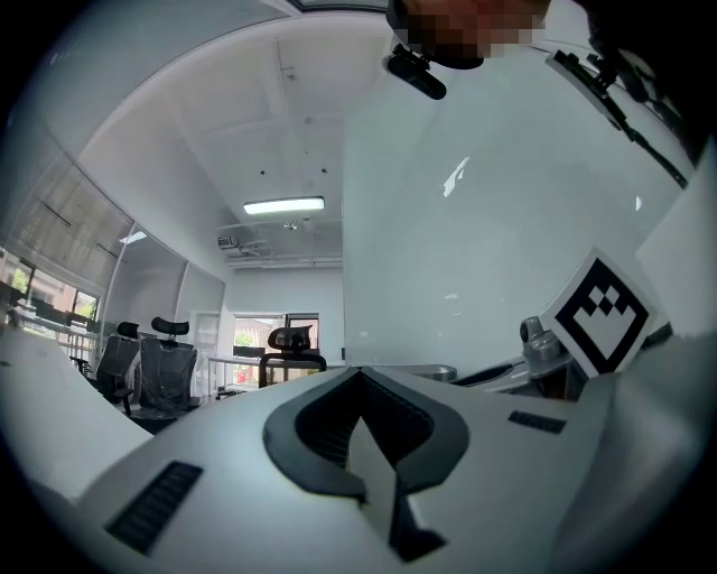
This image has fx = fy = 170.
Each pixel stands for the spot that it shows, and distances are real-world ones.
A straight line from point (235, 271) to point (220, 246) would be 3 ft long.
From the viewpoint of this photo, point (264, 269) is 12 ft away.
From the lens, point (320, 159) is about 7 ft away.
Point (236, 272) is at a depth of 12 ft.
